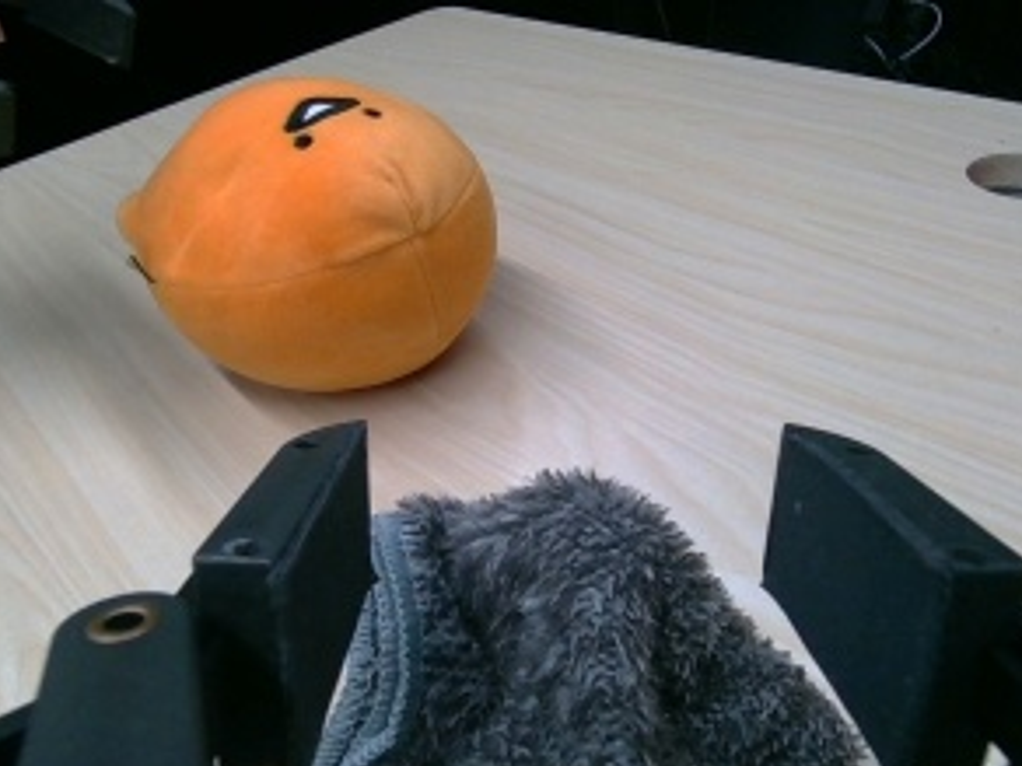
the grey fuzzy cloth depth estimate: 111mm
the plush at (x=309, y=218) depth value: 234mm
the grey fuzzy cloth at (x=624, y=666) distance from the plush at (x=309, y=218): 175mm
the plush at (x=309, y=218) grasp width: 112mm
